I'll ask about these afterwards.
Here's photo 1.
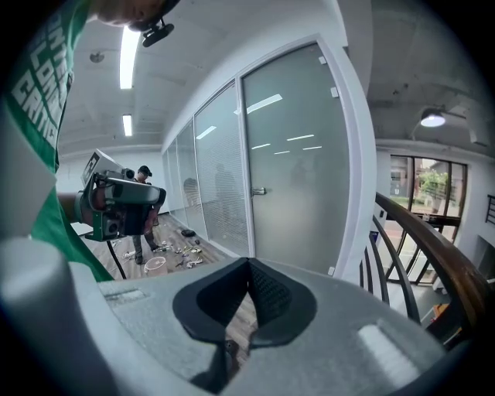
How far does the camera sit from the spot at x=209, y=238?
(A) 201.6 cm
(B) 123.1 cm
(A) 201.6 cm
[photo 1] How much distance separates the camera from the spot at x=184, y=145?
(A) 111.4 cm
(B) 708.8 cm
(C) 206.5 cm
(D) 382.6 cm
(C) 206.5 cm
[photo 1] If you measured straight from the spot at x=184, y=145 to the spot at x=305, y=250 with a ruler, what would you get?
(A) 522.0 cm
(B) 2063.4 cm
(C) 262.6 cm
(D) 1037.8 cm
(C) 262.6 cm
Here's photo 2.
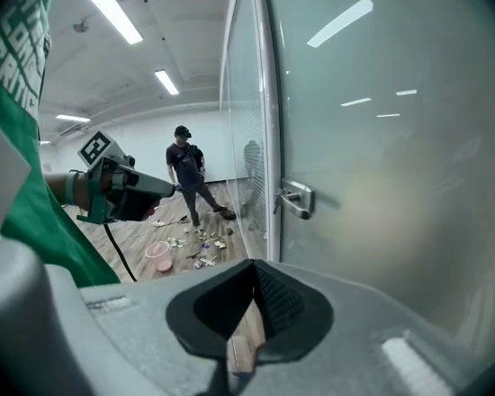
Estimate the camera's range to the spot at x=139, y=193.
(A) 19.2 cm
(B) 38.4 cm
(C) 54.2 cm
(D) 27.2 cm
(A) 19.2 cm
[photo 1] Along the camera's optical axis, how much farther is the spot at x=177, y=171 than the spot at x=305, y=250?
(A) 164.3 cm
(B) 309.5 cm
(A) 164.3 cm
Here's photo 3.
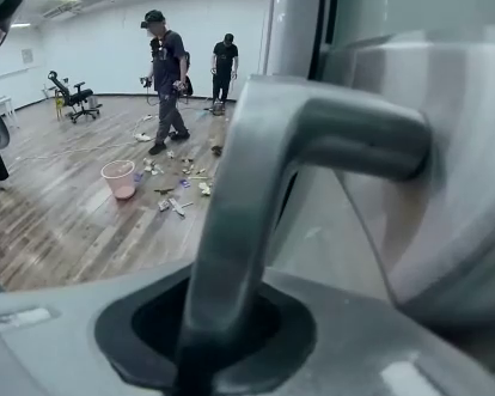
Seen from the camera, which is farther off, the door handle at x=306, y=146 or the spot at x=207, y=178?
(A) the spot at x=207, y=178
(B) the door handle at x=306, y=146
(A) the spot at x=207, y=178
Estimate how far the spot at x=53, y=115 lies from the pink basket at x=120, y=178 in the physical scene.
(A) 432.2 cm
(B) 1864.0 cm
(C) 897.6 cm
(A) 432.2 cm
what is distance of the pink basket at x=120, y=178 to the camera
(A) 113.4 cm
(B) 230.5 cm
(A) 113.4 cm
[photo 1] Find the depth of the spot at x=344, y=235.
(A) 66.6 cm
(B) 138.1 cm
(A) 66.6 cm
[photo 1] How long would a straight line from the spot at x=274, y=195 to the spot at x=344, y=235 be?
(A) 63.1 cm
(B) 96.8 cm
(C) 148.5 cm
(A) 63.1 cm
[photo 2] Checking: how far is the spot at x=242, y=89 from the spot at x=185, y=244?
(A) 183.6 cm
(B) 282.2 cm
(A) 183.6 cm
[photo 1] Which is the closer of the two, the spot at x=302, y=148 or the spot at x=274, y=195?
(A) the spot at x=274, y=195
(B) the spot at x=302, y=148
(B) the spot at x=302, y=148
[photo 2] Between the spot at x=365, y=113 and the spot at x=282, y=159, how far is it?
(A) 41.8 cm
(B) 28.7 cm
(B) 28.7 cm
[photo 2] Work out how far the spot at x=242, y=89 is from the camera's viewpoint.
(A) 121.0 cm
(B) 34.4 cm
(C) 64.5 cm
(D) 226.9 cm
(C) 64.5 cm
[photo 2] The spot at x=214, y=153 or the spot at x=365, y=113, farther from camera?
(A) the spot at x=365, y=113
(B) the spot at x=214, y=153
(B) the spot at x=214, y=153
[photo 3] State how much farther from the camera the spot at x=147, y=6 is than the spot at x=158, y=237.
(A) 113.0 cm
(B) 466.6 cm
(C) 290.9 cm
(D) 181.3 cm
(A) 113.0 cm
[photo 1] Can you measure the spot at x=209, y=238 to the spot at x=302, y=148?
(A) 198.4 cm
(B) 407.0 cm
(A) 198.4 cm
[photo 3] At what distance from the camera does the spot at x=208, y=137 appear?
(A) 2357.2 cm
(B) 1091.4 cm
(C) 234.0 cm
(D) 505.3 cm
(C) 234.0 cm
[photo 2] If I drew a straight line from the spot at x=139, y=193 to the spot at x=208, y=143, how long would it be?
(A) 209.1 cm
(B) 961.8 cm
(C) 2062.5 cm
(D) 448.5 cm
(D) 448.5 cm
